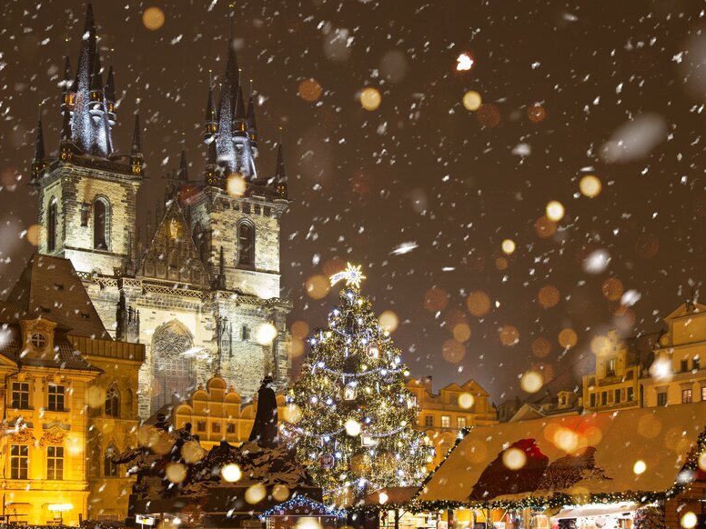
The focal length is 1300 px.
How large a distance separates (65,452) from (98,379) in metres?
5.45

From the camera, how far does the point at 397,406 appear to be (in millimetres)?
42443

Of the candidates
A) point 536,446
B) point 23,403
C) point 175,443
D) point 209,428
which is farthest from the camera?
point 209,428

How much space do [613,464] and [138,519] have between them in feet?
48.7

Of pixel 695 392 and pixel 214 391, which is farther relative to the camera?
pixel 214 391

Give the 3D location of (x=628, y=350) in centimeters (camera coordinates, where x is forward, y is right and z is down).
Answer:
(6377, 1360, 425)

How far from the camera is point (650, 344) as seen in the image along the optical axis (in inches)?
2515

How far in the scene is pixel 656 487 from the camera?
20.2 m

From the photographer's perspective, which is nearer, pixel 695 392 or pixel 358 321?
pixel 358 321

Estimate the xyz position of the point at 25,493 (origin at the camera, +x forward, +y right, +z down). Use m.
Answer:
(52.09, -13.18, 9.20)

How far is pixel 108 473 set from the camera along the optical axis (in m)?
59.4

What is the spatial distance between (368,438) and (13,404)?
17.8 metres

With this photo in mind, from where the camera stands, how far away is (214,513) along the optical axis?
2845 centimetres

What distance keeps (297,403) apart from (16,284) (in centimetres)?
2564

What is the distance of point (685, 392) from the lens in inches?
2339

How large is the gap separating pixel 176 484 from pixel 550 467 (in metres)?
10.0

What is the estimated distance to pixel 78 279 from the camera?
6326 centimetres

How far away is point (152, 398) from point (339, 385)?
39.0 metres

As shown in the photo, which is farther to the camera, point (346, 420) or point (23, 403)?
point (23, 403)

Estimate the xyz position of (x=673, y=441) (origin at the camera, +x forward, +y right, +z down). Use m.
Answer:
(21.01, 5.23, 2.89)

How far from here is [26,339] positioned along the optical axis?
54163 mm

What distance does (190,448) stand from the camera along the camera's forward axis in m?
29.6

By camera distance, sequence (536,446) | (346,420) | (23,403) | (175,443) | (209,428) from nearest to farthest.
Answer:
(536,446)
(175,443)
(346,420)
(23,403)
(209,428)
